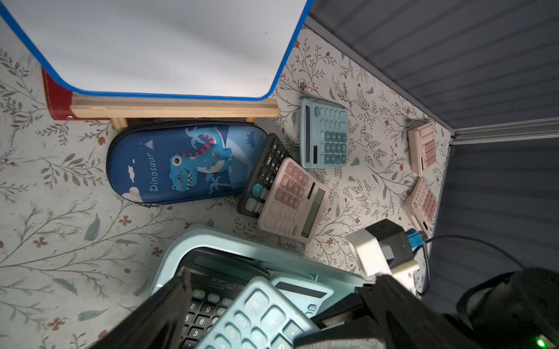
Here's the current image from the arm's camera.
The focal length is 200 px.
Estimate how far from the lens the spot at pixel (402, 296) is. 77 mm
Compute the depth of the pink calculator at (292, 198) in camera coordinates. 345 mm
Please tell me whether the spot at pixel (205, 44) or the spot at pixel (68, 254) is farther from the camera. The spot at pixel (68, 254)
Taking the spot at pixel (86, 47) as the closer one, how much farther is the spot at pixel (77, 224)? 96 mm
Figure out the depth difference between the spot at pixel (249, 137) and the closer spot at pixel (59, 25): 169 mm
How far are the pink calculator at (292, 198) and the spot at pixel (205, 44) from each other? 242 mm
